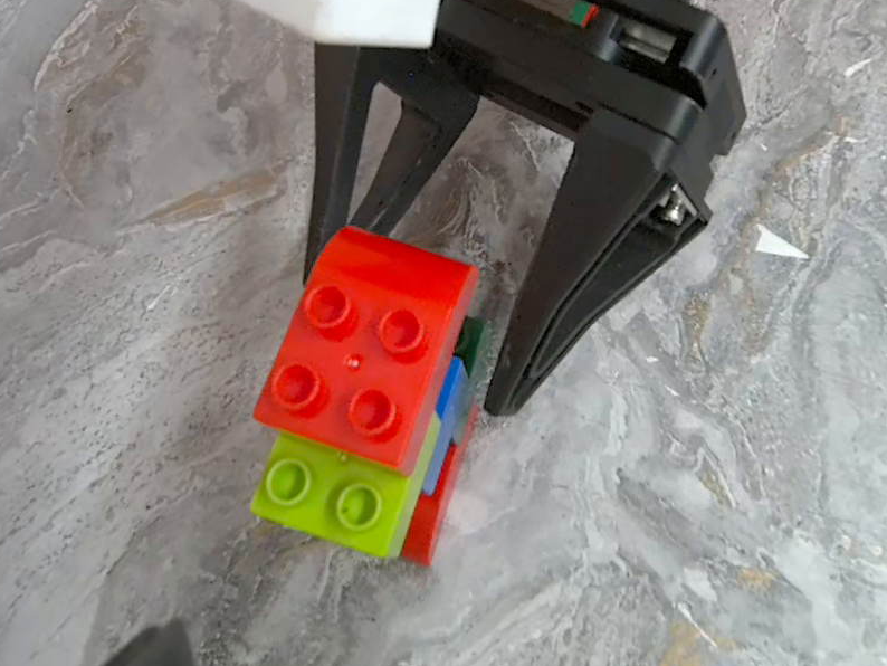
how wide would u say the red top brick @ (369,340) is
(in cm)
3.4
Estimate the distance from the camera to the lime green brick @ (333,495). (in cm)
15.9
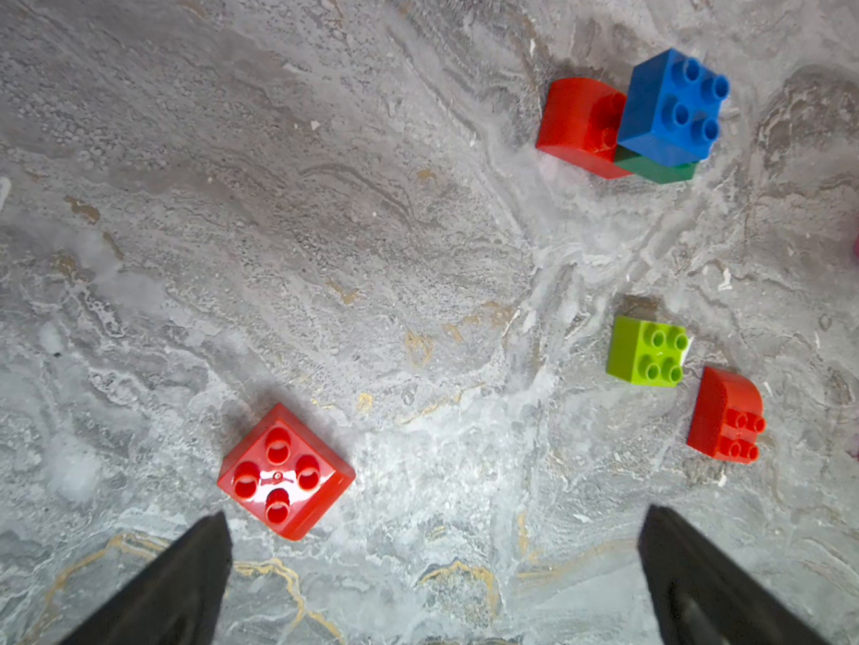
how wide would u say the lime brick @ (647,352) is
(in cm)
3.9
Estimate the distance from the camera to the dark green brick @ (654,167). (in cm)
19.4
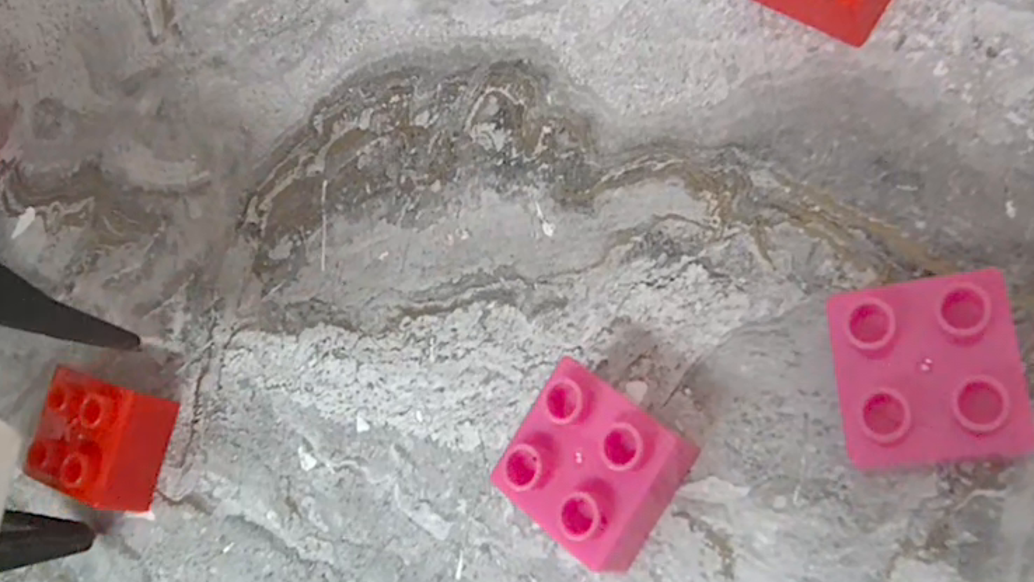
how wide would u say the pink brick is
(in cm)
3.6
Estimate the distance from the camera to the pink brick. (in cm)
20.4
